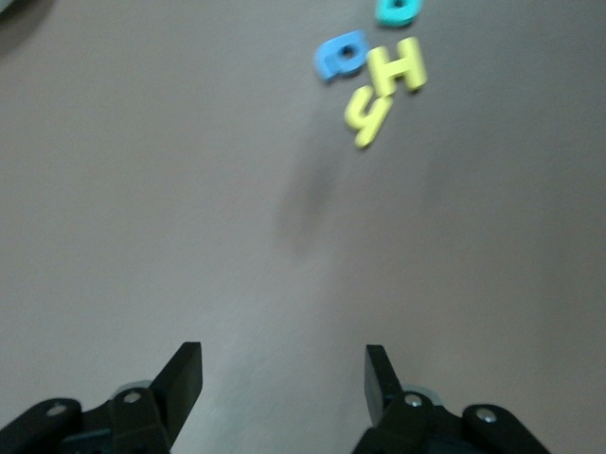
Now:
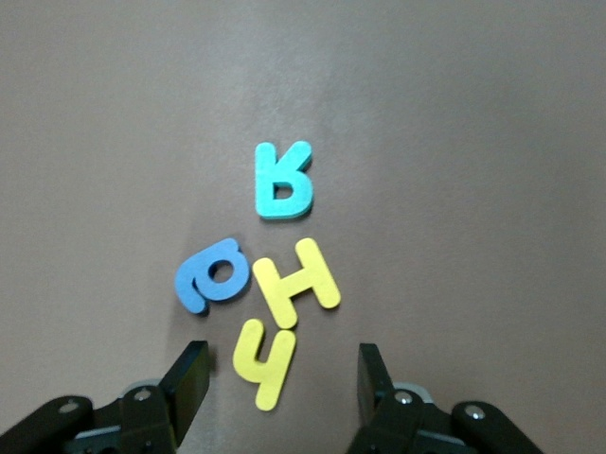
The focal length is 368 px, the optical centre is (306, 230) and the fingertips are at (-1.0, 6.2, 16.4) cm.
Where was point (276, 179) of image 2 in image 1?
out of view
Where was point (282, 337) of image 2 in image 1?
[380, 101]
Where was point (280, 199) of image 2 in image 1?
[397, 6]
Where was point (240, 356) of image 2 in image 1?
[350, 110]
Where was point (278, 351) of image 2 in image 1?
[376, 110]
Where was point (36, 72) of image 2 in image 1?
out of view
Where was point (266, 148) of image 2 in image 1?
out of view
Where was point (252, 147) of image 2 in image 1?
out of view
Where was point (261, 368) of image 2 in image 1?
[363, 119]
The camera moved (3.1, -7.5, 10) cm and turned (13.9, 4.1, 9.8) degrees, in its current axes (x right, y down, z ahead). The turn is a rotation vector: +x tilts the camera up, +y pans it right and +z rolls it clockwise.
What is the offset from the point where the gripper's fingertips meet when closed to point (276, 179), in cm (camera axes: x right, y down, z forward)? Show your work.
In image 1: out of view, so can't triangulate
Depth ≈ 16.3 cm
Right of the camera = (x - centre x) · depth / focal length = (276 - 306) · 16.3 / 368 = -1.3 cm
Down from the camera = (y - centre y) · depth / focal length = (179 - 230) · 16.3 / 368 = -2.3 cm
Offset = (right, down, depth) - fingertips = (-1.3, -2.3, 16.3) - (-1.0, 6.2, 16.4) = (-0.3, -8.5, -0.1) cm
Between the fingers? no
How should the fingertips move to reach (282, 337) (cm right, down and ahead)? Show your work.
In image 1: (380, 101)
Lens distortion: small
Without the rotation = (380, 101) rotated by (-13.9, -4.1, -9.8) degrees = (336, 188)
Shift in y = 188 - 337 = -149 px
Pixels from centre = 188 - 230 = -42 px
Depth = (focal length · move down - pixels from centre · move ahead) / shift = (368 · (-7.5) - (-42) · 10) / (-149) = (-2760 - (-420)) / (-149) = -2340 / (-149) = 15.7 cm
Right of the camera = (x - centre x) · depth / focal length = (282 - 306) · 15.7 / 368 = -1.0 cm
Down from the camera = (y - centre y) · depth / focal length = (337 - 230) · 15.7 / 368 = 4.6 cm
Offset = (right, down, depth) - fingertips = (-1.0, 4.6, 15.7) - (-1.0, 6.2, 16.4) = (0.0, -1.6, -0.7) cm
Between the fingers? maybe
